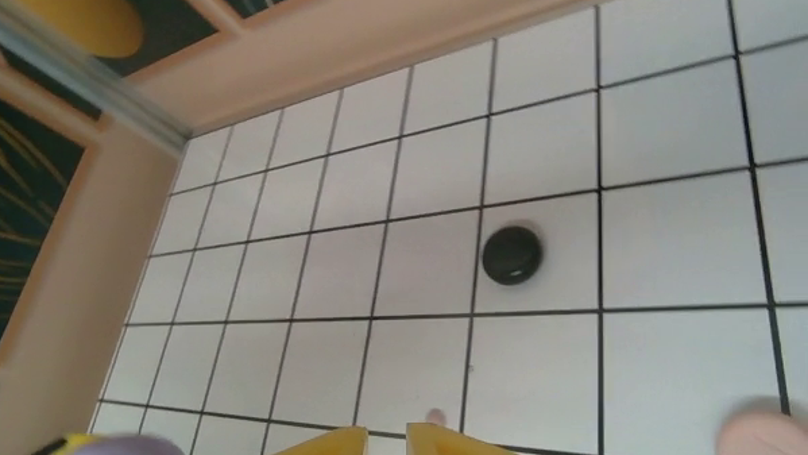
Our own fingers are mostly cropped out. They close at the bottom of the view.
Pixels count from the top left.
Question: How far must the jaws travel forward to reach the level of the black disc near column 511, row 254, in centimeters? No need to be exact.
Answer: 31 centimeters

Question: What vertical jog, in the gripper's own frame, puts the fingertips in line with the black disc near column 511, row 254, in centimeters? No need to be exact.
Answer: 11 centimeters down

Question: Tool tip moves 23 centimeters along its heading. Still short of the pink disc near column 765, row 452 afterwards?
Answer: nope

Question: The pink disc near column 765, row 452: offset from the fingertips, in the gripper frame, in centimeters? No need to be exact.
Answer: 21 centimeters to the right / 15 centimeters down / 14 centimeters forward

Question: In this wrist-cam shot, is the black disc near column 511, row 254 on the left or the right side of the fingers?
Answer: right

